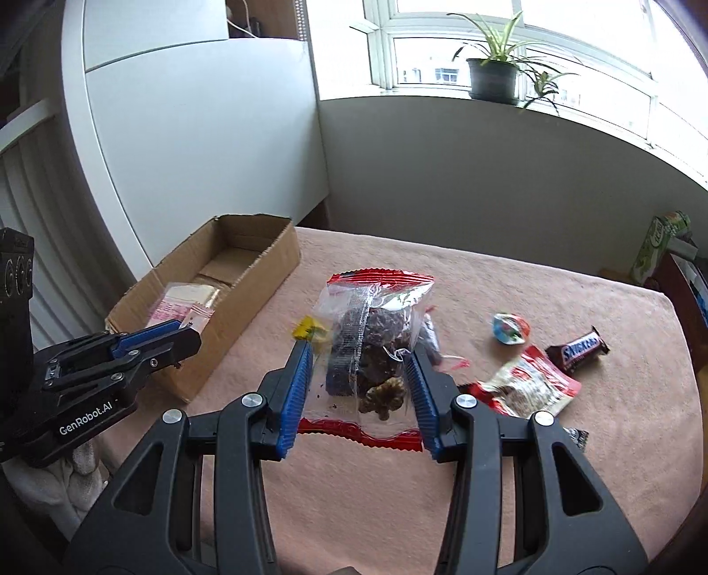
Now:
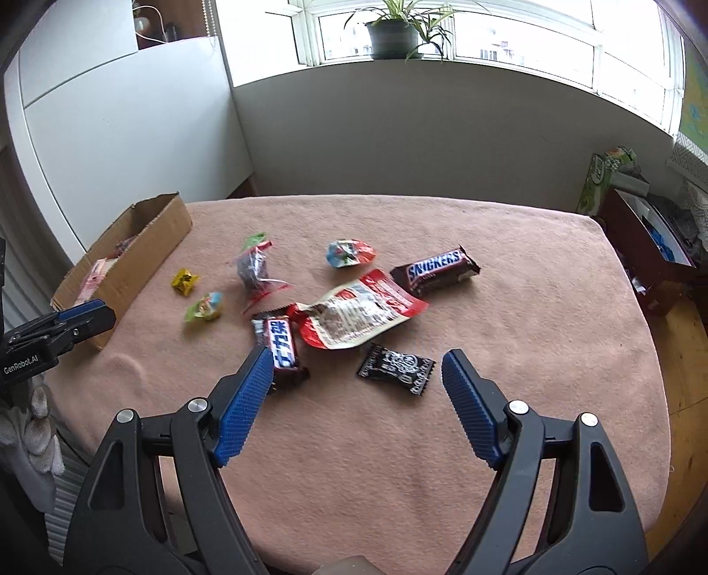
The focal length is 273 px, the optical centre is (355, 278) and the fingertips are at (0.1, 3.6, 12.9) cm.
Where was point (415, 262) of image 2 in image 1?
[567, 343]
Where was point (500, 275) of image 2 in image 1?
[615, 353]
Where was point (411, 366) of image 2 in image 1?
[575, 438]
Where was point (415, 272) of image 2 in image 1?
[569, 353]
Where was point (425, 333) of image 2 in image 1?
[575, 408]
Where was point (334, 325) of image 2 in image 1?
[522, 407]
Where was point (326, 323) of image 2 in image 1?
[514, 405]
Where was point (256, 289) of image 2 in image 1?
[436, 365]
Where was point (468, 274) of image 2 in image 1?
[598, 354]
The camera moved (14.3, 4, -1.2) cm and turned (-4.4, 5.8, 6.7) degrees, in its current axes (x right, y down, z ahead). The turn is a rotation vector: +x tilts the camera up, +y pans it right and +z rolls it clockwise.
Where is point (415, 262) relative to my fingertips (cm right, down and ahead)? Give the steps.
Same point in image 1: (567, 343)
Lens distortion: too large to triangulate
Depth by eye ~ 24.5 cm
Right of the camera = (x - centre x) * depth / focal length = (415 - 355) * 24.5 / 273 = 5.4 cm
Down from the camera = (y - centre y) * depth / focal length = (262 - 278) * 24.5 / 273 = -1.4 cm
From the fingertips = (right, down, depth) - fingertips = (5.4, -1.4, 24.5) - (0.1, 3.6, 12.9) = (5.3, -5.0, 11.6) cm
Between the fingers? no
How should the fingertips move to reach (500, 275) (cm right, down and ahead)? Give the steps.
Same point in image 1: (615, 353)
Lens distortion: too large to triangulate
Depth by eye ~ 24.2 cm
Right of the camera ~ 14.4 cm
Down from the camera ~ -0.4 cm
From the fingertips = (right, down, depth) - fingertips = (14.4, -0.4, 24.2) - (0.1, 3.6, 12.9) = (14.3, -4.0, 11.3) cm
Between the fingers? no
